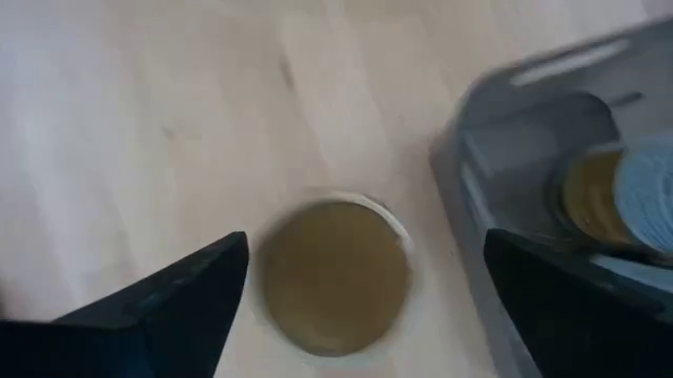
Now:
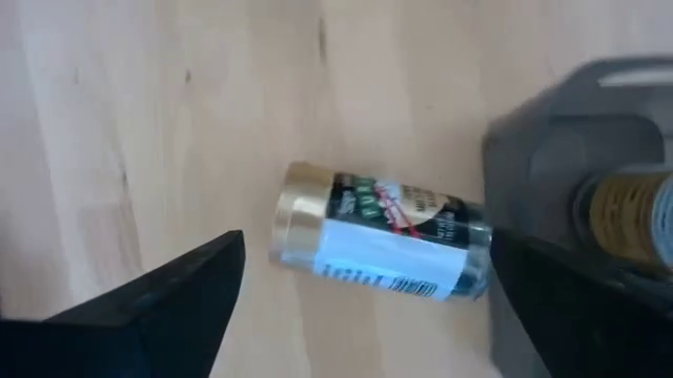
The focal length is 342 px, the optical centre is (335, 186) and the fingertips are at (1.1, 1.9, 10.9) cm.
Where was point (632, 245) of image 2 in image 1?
[608, 228]
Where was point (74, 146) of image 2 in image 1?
[74, 215]
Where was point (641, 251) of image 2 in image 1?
[618, 233]
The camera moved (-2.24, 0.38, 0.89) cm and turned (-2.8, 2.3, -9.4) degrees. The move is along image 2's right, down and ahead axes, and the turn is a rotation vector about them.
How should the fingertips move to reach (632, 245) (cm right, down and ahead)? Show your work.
In image 1: (608, 228)
Lens distortion: small
With the camera's turn undone = (608, 228) rotated by (2.8, -2.3, 9.4) degrees = (576, 251)
Shift in x = 576 − 632 = -56 px
Pixels from centre = 576 − 335 = 241 px
Depth = (focal length × move right − pixels from centre × move ahead) / shift = (342 × (-2.24) − 241 × 0.89) / (-56) = (-766.08 − 214.49) / (-56) = -980.57 / (-56) = 17.5 cm
Right of the camera ≈ 15.4 cm
Down from the camera ≈ 3.1 cm
Offset = (right, down, depth) − fingertips = (15.4, 3.1, 17.5) − (1.1, 1.9, 10.9) = (14.3, 1.2, 6.6) cm
Between the fingers? no
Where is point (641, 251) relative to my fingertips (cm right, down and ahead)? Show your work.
In image 1: (618, 233)
Lens distortion: small
With the camera's turn undone = (618, 233) rotated by (2.8, -2.3, 9.4) degrees = (584, 258)
Shift in x = 584 − 641 = -57 px
Pixels from centre = 584 − 335 = 249 px
Depth = (focal length × move right − pixels from centre × move ahead) / shift = (342 × (-2.24) − 249 × 0.89) / (-57) = (-766.08 − 221.61) / (-57) = -987.69 / (-57) = 17.3 cm
Right of the camera ≈ 15.7 cm
Down from the camera ≈ 3.4 cm
Offset = (right, down, depth) − fingertips = (15.7, 3.4, 17.3) − (1.1, 1.9, 10.9) = (14.6, 1.5, 6.4) cm
Between the fingers? no
